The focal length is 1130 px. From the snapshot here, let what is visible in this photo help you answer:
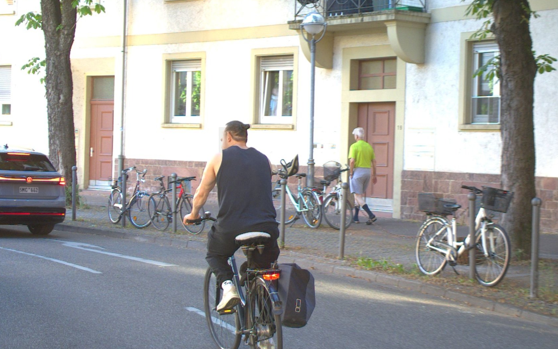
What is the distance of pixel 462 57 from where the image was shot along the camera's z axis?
21.0 m

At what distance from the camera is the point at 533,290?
12.4 meters

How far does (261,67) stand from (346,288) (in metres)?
13.1

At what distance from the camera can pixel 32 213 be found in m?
18.5

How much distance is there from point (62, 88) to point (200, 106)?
12.9 feet

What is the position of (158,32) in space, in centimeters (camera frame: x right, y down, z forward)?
(-299, -350, 2796)

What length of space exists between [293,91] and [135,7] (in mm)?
5554

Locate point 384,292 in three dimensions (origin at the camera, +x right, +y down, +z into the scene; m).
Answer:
(1.19, 1.32, 12.77)

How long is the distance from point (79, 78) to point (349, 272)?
39.0ft

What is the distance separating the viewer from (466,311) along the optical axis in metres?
11.3

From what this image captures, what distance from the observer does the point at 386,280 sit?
540 inches

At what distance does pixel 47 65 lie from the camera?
2474cm

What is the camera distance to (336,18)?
23863 millimetres

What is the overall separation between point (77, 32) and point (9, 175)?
6659mm

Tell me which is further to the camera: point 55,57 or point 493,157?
point 55,57

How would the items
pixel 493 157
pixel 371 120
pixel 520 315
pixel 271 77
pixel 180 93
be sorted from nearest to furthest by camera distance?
pixel 520 315
pixel 493 157
pixel 371 120
pixel 271 77
pixel 180 93

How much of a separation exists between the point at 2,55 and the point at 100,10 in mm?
4934

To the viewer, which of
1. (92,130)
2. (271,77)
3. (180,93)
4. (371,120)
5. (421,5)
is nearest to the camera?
(421,5)

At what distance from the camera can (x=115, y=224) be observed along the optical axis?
2109 cm

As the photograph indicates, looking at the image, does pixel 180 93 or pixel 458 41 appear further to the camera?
pixel 180 93

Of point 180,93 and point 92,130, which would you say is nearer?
point 180,93

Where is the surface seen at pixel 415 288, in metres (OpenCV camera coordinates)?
(1.58, 1.32, 13.13)

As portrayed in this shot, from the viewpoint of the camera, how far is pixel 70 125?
24605 millimetres
